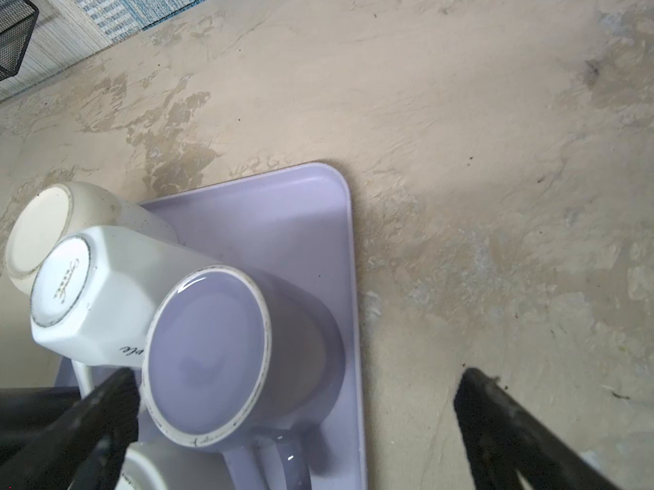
Question: For alignment with the purple mug located at <210, 351>, would you move the gripper left or right? Tell me briefly.
Answer: Easy: left.

Question: How much reach is still needed along the approach axis to get level with the purple mug located at <210, 351>? Roughly is fine. Tell me briefly.
Answer: Something like 2 inches.

